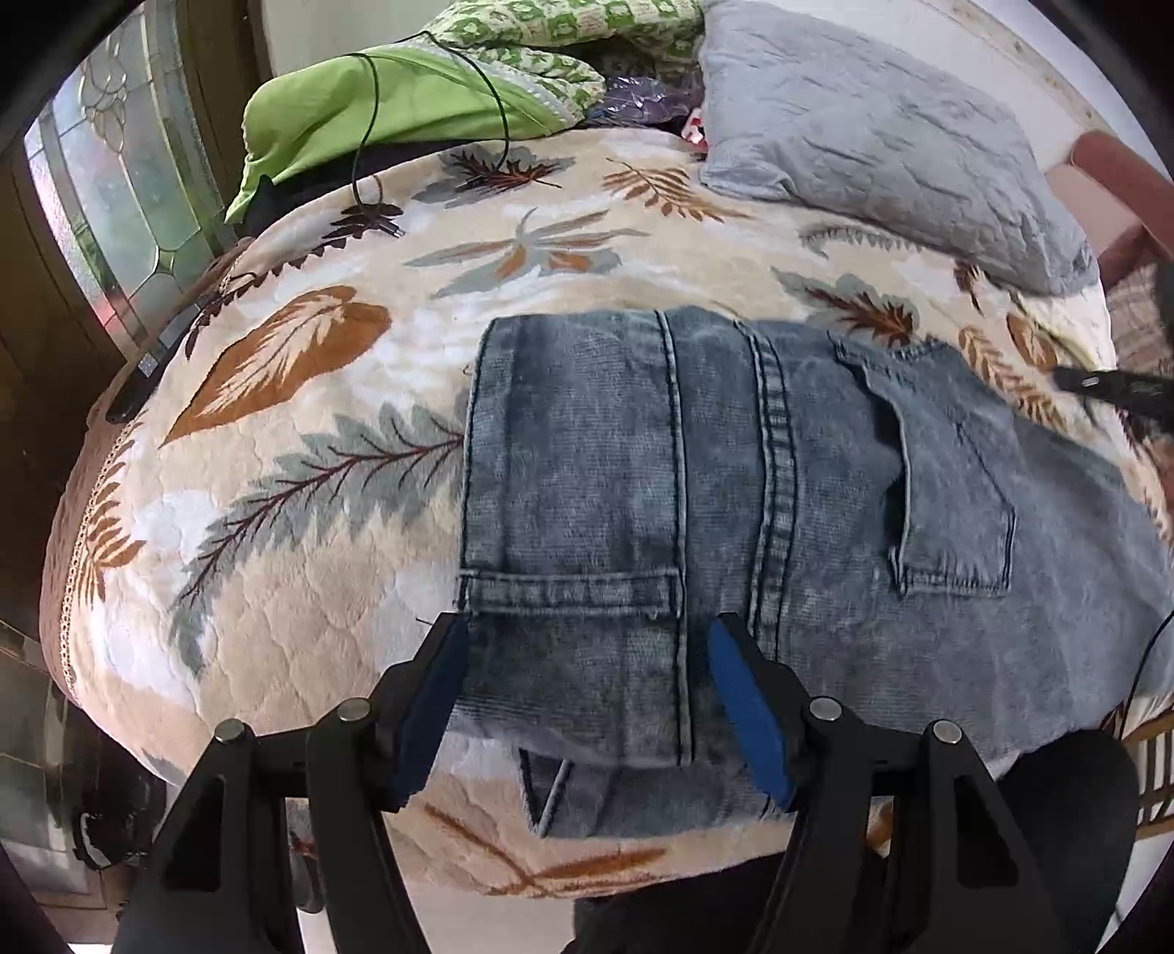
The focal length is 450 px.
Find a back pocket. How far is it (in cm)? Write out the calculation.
Location: (572, 534)
Edge pixels: (462, 542), (683, 538)
Apparent size = √((683 − 462)² + (542 − 538)²) = 221 px
Actual size ≈ 6.5 cm
Depth = focal length × actual size / apparent size = 450 × 6.5 / 221 = 13.2 cm
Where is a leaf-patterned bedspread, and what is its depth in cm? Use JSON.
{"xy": [266, 544], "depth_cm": 15.8}
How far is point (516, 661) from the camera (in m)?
0.116
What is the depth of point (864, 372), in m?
0.160
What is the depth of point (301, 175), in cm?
30.8
